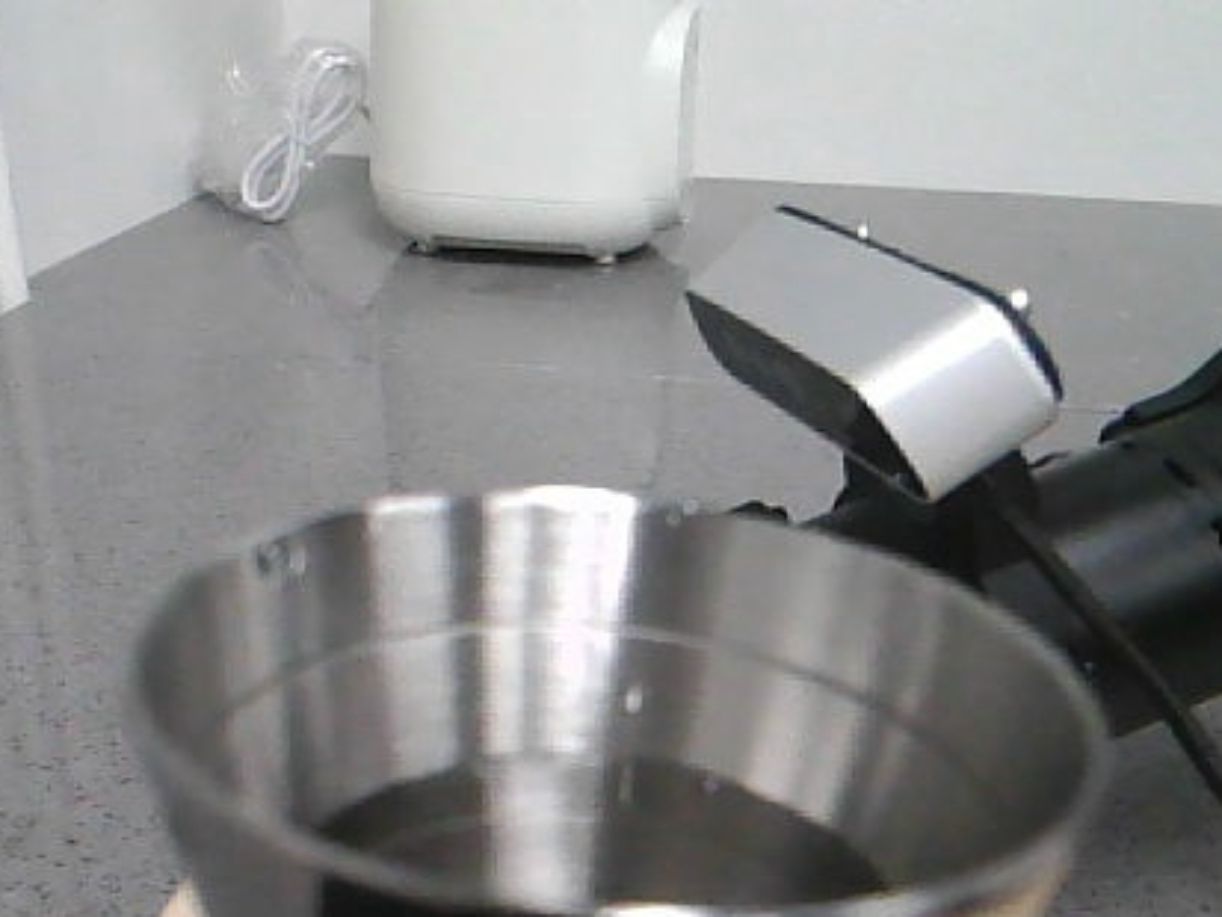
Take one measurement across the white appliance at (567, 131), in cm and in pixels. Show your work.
Physical span: about 20.3 cm
Endpoints: (371, 131), (687, 131)
Apparent span = 687 - 371 = 316 px
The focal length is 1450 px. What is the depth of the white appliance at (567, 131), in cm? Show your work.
Distance = focal length * physical span / apparent span = 1450 * 20.3 / 316 = 93.1 cm
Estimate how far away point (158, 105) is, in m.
1.002
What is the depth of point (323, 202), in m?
1.099
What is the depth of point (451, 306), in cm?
84.1
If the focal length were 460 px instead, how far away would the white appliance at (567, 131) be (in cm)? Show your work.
Distance = focal length * physical span / apparent span = 460 * 20.3 / 316 = 29.6 cm
